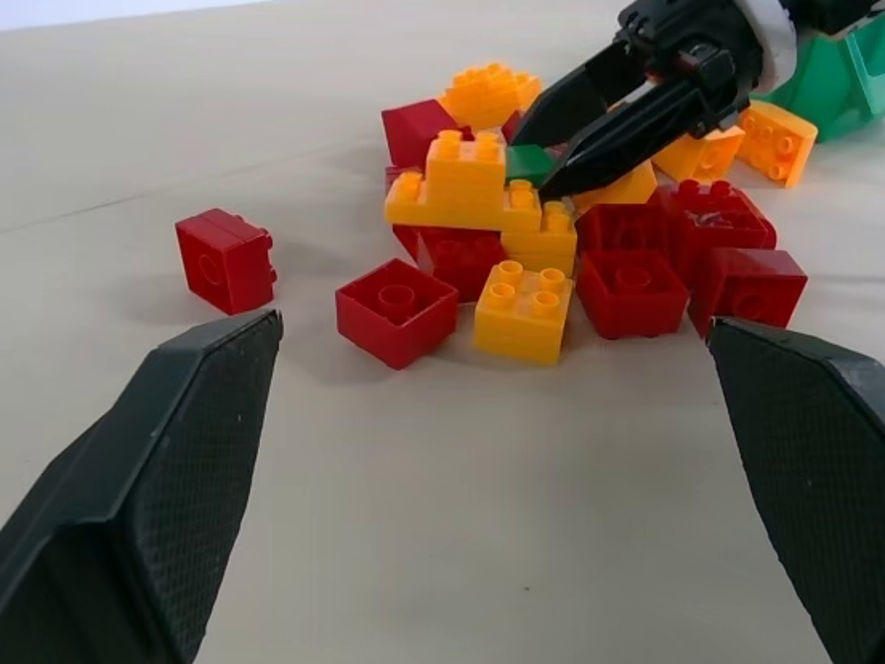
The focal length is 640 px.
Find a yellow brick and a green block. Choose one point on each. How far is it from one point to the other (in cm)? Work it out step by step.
Yellow brick: at (521, 305), depth ≈ 23.2 cm
Green block: at (853, 80), depth ≈ 39.8 cm
Gap in the image plane ≈ 27.0 cm
Depth gap = 39.8 - 23.2 = 16.6 cm
Total distance = √(gap in the image plane² + depth gap²) = √(27.0² + 16.6²) = 31.7 cm
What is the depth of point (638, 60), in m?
0.291
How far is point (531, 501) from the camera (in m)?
0.183
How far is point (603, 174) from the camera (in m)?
0.271
